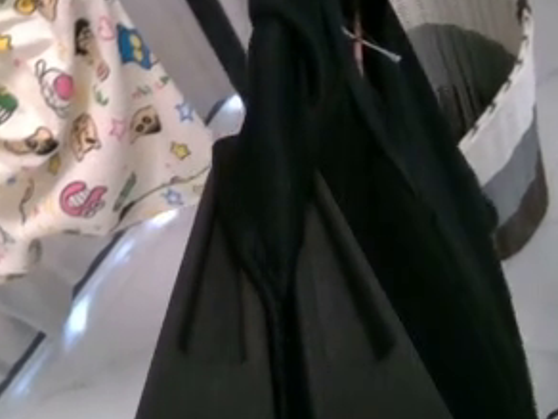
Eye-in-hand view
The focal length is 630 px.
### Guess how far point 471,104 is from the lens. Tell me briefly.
Somewhere near 1.39 m.

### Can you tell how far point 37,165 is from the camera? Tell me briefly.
Point 37,165 sits about 0.60 m away.

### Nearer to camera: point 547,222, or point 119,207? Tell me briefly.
Point 119,207 sits closer.

